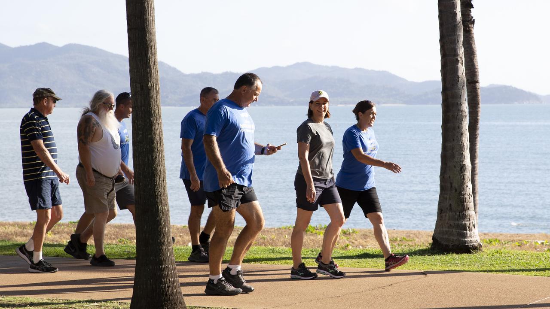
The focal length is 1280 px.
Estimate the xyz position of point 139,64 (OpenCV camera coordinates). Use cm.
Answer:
(-99, -66, 933)

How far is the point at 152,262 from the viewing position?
31.5ft

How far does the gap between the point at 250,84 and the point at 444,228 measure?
6.04 meters

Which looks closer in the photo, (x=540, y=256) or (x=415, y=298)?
(x=415, y=298)

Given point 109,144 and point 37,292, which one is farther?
point 109,144

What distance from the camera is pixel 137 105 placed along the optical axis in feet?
30.7

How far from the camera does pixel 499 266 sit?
14.2 meters

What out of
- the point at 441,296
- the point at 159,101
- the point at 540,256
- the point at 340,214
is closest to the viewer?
the point at 159,101

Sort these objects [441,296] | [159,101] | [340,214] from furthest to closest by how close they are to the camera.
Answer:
[340,214] > [441,296] > [159,101]

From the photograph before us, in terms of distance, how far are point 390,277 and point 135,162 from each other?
4.27 metres

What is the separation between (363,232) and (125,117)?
12703 mm

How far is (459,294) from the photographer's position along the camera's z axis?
11.3m

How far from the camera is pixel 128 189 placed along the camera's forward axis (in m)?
15.2

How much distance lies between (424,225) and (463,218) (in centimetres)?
4173

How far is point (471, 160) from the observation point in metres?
20.3

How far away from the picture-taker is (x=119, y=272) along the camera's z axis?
550 inches

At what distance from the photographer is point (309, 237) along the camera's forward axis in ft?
82.6

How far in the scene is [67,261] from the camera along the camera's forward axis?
605 inches

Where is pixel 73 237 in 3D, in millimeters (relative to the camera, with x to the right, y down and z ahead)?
(-2488, 1022, 15836)

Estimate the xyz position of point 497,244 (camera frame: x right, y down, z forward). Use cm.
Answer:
(377, 153, 2170)

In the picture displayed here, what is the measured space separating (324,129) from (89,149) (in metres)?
2.62

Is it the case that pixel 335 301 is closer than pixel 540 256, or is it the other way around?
pixel 335 301

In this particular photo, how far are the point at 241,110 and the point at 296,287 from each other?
183 cm
